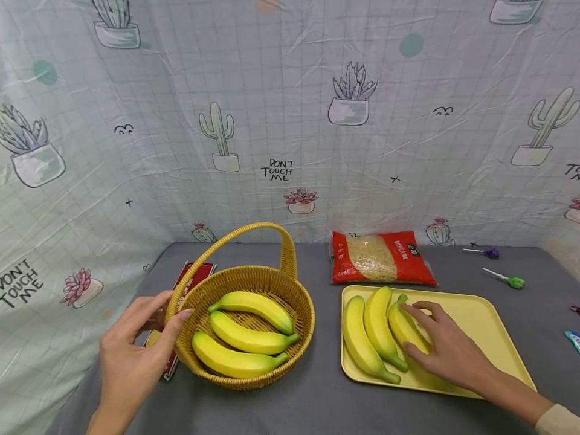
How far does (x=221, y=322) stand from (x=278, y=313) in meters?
0.11

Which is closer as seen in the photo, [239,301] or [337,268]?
[239,301]

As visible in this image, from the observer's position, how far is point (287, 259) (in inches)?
21.97

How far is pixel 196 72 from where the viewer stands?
0.51 meters

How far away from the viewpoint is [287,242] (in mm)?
519

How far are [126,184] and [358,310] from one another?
0.56m

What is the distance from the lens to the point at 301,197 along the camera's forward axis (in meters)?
0.69

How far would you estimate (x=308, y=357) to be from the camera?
1.705 feet

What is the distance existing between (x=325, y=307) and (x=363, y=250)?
186mm

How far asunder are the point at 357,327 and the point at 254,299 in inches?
8.27

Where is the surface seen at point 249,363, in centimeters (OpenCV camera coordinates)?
(-7.0, 27.7, 48.3)

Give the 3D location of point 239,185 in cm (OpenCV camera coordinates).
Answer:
(-12.0, -8.2, 66.4)

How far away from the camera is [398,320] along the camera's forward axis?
54.4 centimetres

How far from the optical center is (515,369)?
48.0 cm

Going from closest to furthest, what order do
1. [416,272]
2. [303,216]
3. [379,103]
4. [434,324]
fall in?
[434,324] < [379,103] < [416,272] < [303,216]

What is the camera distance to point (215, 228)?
77.2 cm

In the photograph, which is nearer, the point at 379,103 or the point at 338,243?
the point at 379,103

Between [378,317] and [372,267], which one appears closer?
[378,317]

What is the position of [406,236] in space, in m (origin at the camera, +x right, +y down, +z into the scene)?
(0.307, 0.056, 0.754)

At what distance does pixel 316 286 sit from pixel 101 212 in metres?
0.48

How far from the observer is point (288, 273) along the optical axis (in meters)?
0.58

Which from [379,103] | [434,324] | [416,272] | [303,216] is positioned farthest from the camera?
[303,216]

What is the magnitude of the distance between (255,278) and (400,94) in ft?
1.63
